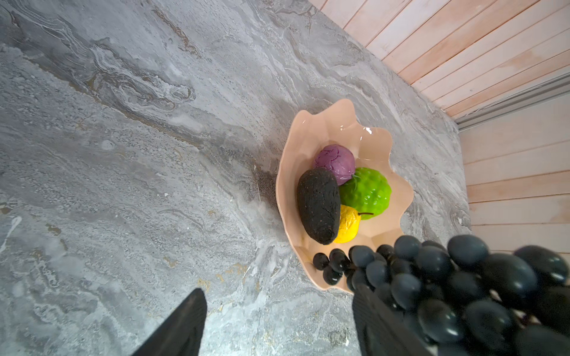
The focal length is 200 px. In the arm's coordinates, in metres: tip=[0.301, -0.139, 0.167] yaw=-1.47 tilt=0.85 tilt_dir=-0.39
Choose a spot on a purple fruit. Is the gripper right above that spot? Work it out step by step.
Purple fruit: at (335, 162)
Where the gripper would land: (211, 265)
Error right in the image ≈ 0.144 m
Error up in the image ≈ 0.122 m
Image right, in the arm's axes = (cos(yaw), sin(yaw)) = (cos(-1.47), sin(-1.47)) = (0.101, -0.995)
Image up, in the arm's axes = (-sin(yaw), cos(yaw)) = (0.995, 0.101)
Move = error right * image right + error up * image up = 0.144 * (0.101, -0.995) + 0.122 * (0.995, 0.101) = (0.136, -0.131) m
Target = tip + move = (0.301, -0.139) + (0.136, -0.131) = (0.437, -0.270) m
Distance to move = sqrt(0.136^2 + (-0.131)^2) = 0.189 m
Lined up (within 0.02 m)? 0.189 >= 0.02, so no
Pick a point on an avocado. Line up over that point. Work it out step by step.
Avocado: at (319, 205)
Where the gripper would land: (211, 265)
Error right in the image ≈ 0.106 m
Error up in the image ≈ 0.062 m
Image right, in the arm's axes = (cos(yaw), sin(yaw)) = (cos(-1.47), sin(-1.47)) = (0.101, -0.995)
Image up, in the arm's axes = (-sin(yaw), cos(yaw)) = (0.995, 0.101)
Move = error right * image right + error up * image up = 0.106 * (0.101, -0.995) + 0.062 * (0.995, 0.101) = (0.072, -0.099) m
Target = tip + move = (0.301, -0.139) + (0.072, -0.099) = (0.373, -0.238) m
Distance to move = sqrt(0.072^2 + (-0.099)^2) = 0.122 m
Lined up to begin with (within 0.02 m)? 0.122 >= 0.02, so no
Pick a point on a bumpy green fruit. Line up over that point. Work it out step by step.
Bumpy green fruit: at (367, 192)
Where the gripper would land: (211, 265)
Error right in the image ≈ 0.184 m
Error up in the image ≈ 0.083 m
Image right, in the arm's axes = (cos(yaw), sin(yaw)) = (cos(-1.47), sin(-1.47)) = (0.101, -0.995)
Image up, in the arm's axes = (-sin(yaw), cos(yaw)) = (0.995, 0.101)
Move = error right * image right + error up * image up = 0.184 * (0.101, -0.995) + 0.083 * (0.995, 0.101) = (0.101, -0.175) m
Target = tip + move = (0.301, -0.139) + (0.101, -0.175) = (0.402, -0.314) m
Distance to move = sqrt(0.101^2 + (-0.175)^2) = 0.202 m
Lined up to begin with (within 0.02 m)? 0.202 >= 0.02, so no
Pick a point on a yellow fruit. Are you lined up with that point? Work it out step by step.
Yellow fruit: at (348, 225)
Where the gripper would land: (211, 265)
Error right in the image ≈ 0.157 m
Error up in the image ≈ 0.042 m
Image right, in the arm's axes = (cos(yaw), sin(yaw)) = (cos(-1.47), sin(-1.47)) = (0.101, -0.995)
Image up, in the arm's axes = (-sin(yaw), cos(yaw)) = (0.995, 0.101)
Move = error right * image right + error up * image up = 0.157 * (0.101, -0.995) + 0.042 * (0.995, 0.101) = (0.058, -0.152) m
Target = tip + move = (0.301, -0.139) + (0.058, -0.152) = (0.359, -0.291) m
Distance to move = sqrt(0.058^2 + (-0.152)^2) = 0.163 m
Lined up (within 0.02 m)? 0.163 >= 0.02, so no
